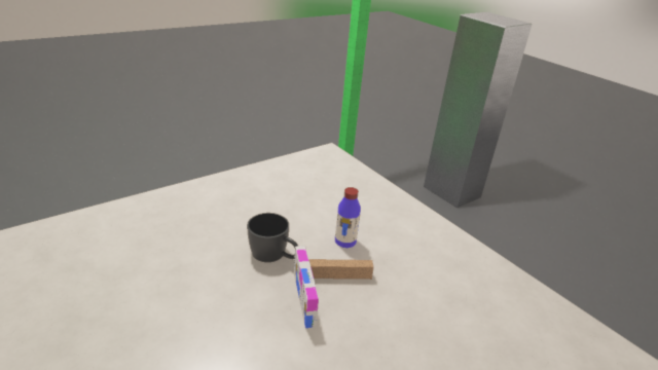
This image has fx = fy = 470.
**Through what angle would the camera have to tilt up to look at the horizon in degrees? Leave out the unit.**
31

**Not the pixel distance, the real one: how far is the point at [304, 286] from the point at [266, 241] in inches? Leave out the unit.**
6

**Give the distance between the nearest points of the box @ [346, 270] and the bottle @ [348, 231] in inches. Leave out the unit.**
3

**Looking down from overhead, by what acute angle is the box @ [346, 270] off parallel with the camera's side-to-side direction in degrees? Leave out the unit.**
4

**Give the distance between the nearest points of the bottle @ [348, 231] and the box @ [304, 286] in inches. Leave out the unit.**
5

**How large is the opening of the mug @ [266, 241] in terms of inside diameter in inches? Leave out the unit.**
3

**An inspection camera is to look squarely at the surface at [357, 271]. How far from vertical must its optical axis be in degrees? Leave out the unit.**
87

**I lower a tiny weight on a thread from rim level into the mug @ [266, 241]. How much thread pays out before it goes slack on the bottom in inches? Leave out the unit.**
3

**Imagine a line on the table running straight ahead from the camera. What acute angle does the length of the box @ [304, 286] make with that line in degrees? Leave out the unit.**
14

